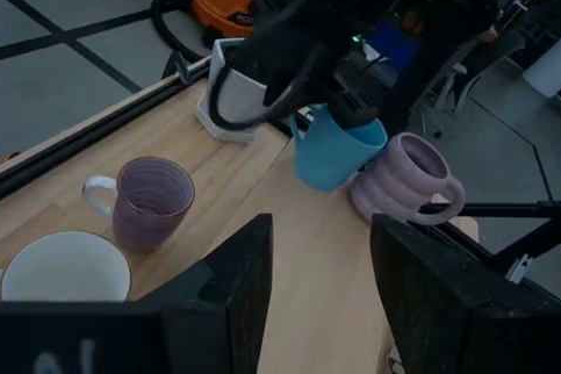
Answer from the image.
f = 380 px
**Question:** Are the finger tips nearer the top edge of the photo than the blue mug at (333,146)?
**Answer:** No.

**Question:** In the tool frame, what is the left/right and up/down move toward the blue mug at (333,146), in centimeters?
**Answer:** Right by 3.6 centimeters / down by 7.0 centimeters.

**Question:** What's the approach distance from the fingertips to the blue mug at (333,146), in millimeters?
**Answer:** About 321 millimeters.

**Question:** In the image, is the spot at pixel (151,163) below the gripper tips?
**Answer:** No.

